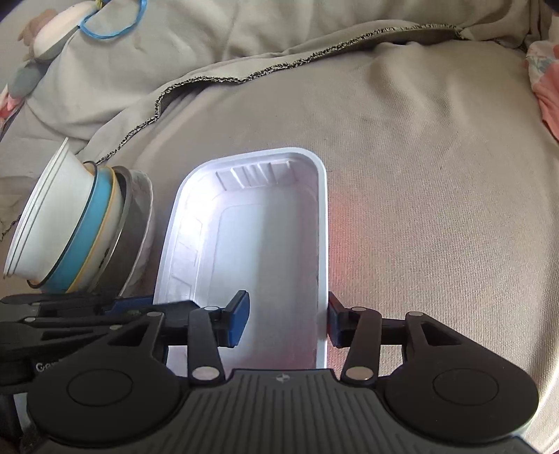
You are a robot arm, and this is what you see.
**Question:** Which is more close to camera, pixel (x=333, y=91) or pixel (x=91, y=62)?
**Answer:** pixel (x=333, y=91)

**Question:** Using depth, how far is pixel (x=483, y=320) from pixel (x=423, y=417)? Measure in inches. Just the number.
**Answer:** 5.4

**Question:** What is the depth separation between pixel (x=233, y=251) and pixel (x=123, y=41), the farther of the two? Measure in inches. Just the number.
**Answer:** 6.2

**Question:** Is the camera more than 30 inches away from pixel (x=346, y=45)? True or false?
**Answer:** False

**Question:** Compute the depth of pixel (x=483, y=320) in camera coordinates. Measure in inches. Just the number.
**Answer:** 5.0

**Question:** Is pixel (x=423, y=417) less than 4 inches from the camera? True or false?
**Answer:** True

